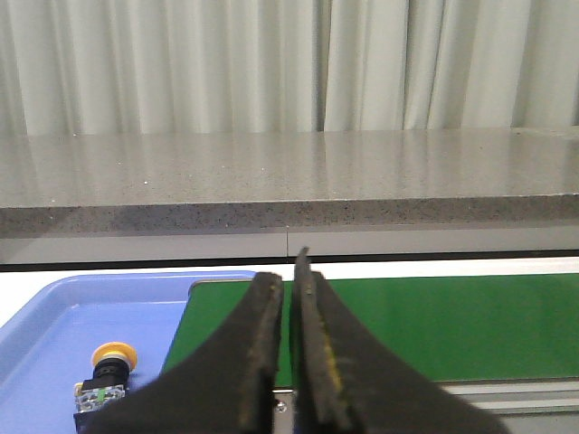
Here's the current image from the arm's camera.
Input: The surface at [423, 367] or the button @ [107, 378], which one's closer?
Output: surface at [423, 367]
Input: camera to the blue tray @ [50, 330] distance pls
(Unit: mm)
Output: 487
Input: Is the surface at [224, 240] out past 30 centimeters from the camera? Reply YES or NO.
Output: YES.
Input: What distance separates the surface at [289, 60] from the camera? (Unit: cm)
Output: 106.9
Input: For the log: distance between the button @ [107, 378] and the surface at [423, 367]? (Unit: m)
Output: 0.251
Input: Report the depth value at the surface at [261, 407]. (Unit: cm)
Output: 6.8
